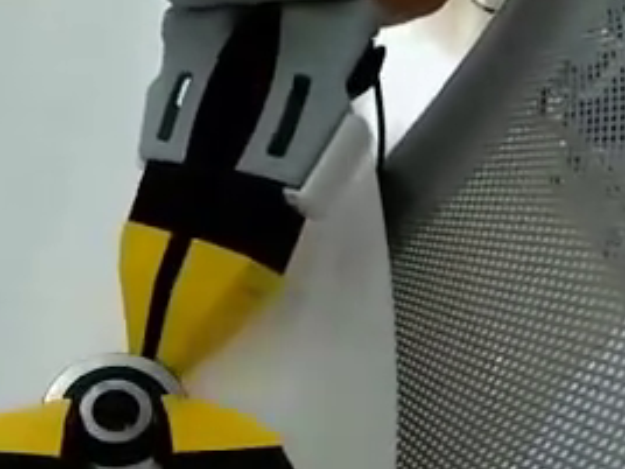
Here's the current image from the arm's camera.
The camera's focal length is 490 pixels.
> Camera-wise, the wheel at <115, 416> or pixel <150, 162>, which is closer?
the wheel at <115, 416>
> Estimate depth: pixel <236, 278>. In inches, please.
5.3 inches
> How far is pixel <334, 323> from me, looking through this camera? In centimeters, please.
18.6 centimeters
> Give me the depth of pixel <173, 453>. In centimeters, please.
8.9 centimeters
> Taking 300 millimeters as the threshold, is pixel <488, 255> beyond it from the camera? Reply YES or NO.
NO
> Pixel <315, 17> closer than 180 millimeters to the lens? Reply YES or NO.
YES
